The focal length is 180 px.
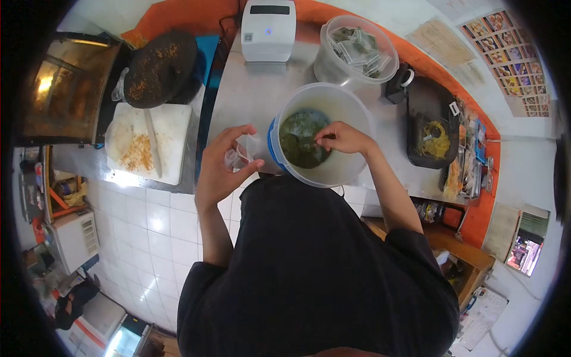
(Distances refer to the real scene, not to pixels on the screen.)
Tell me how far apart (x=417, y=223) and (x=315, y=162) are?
406 mm

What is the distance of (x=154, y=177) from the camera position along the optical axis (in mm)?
553

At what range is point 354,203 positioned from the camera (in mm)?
1595

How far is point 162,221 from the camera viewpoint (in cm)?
136.5

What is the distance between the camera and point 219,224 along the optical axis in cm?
35.4

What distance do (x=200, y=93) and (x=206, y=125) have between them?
13.4 cm

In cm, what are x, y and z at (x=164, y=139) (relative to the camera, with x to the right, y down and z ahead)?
(-47.2, -14.7, 54.4)

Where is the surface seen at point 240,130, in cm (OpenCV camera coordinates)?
(-8.3, -8.0, 28.2)

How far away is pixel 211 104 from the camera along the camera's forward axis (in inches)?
22.53

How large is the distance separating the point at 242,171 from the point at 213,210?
98 mm

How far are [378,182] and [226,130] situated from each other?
33.7 centimetres

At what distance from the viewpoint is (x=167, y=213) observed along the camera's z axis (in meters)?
1.385

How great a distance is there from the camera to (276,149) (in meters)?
0.410

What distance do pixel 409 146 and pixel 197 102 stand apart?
0.927 metres

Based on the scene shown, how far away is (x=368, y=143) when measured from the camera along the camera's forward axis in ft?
1.264

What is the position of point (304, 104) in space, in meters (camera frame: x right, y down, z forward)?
(0.045, -0.266, 0.606)

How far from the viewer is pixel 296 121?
0.614 m
